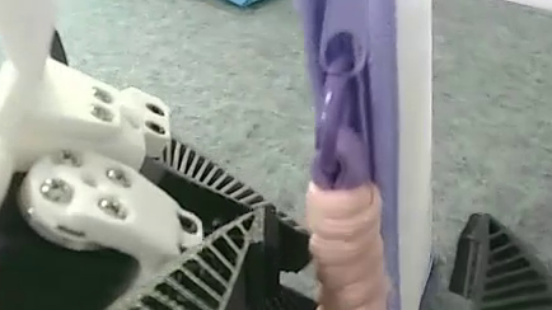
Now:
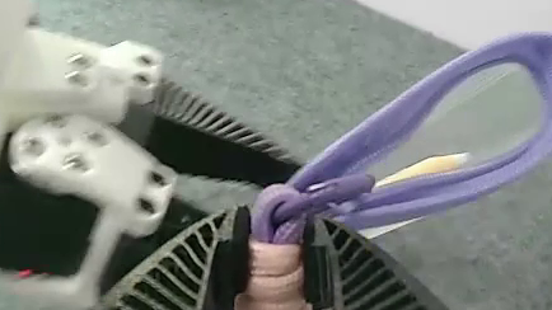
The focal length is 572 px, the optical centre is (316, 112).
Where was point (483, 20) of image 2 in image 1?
out of view
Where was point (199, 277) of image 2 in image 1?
on the gripper
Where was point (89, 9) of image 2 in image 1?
[176, 37]
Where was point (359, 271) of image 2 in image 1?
on the gripper
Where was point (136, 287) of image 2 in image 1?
on the gripper
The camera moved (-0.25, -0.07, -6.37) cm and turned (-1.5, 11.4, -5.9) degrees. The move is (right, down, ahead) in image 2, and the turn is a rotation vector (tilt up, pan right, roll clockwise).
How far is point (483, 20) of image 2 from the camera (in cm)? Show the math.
Same point in image 1: out of view, so can't triangulate
Estimated depth ≈ 55.4 cm
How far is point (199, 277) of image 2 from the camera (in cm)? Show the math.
Same point in image 1: it moves with the camera, so can't triangulate
Estimated depth ≈ 10.9 cm
